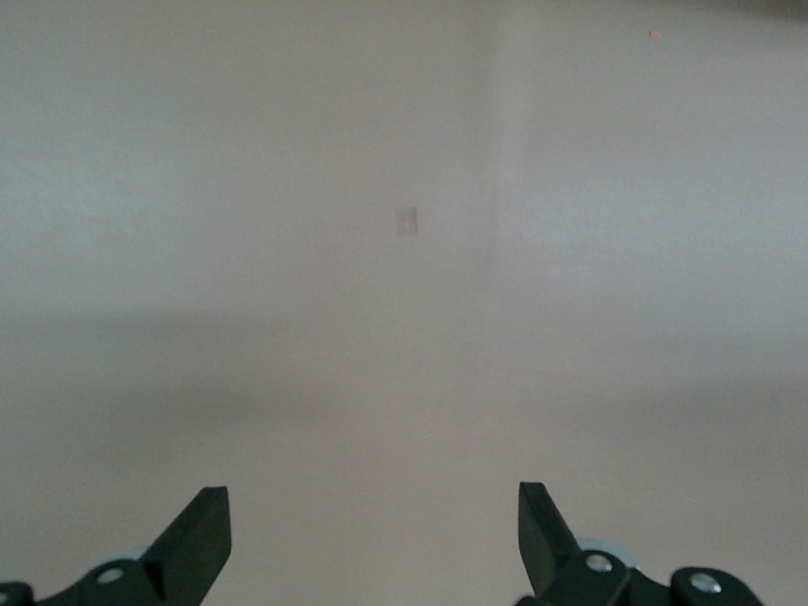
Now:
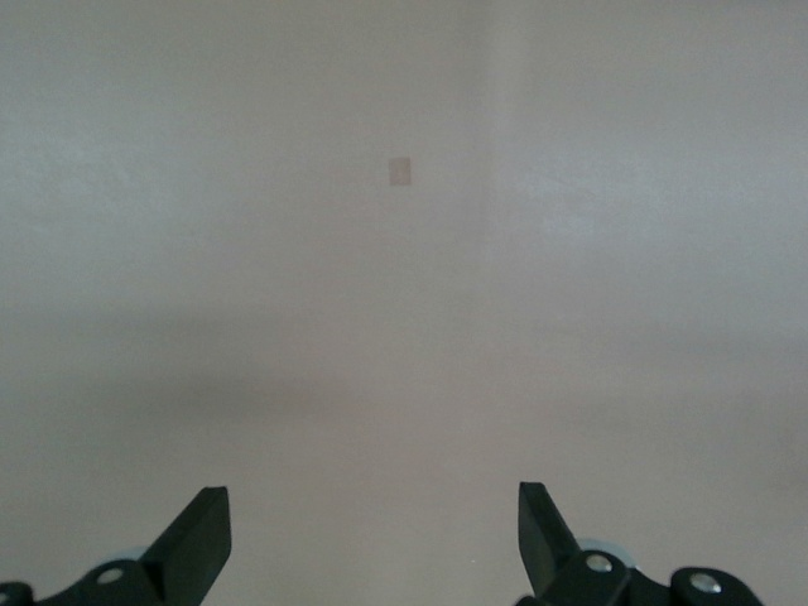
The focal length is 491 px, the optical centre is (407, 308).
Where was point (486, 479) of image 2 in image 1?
[496, 527]
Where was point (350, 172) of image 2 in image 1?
[356, 221]
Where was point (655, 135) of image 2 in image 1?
[660, 182]
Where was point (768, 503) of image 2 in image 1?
[781, 548]
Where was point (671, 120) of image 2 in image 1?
[675, 167]
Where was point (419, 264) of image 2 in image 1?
[427, 312]
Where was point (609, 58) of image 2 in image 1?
[613, 107]
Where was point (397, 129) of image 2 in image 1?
[403, 178]
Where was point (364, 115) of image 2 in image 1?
[370, 165]
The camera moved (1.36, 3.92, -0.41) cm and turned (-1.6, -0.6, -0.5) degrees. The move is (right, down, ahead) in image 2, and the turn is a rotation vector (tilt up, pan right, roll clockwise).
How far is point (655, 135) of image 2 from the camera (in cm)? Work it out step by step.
Match in image 1: (660, 182)
Lens distortion: small
Without the rotation = (660, 182) rotated by (1.6, 0.6, 0.5) degrees = (670, 169)
Parallax in y = 169 - 135 = 34 px
Pixels from centre = 169 - 308 = -139 px
Depth = (focal length * move down - pixels from centre * move ahead) / parallax = (491 * 3.92 - (-139) * (-0.41)) / 34 = (1924.72 - 56.99) / 34 = 1867.73 / 34 = 54.9 cm
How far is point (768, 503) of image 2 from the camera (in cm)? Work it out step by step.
Match in image 1: (781, 548)
Lens distortion: small
Without the rotation = (781, 548) rotated by (1.6, 0.6, 0.5) degrees = (782, 536)
Parallax in y = 536 - 503 = 33 px
Pixels from centre = 536 - 308 = 228 px
Depth = (focal length * move down - pixels from centre * move ahead) / parallax = (491 * 3.92 - 228 * (-0.41)) / 33 = (1924.72 - (-93.48)) / 33 = 2018.2 / 33 = 61.2 cm
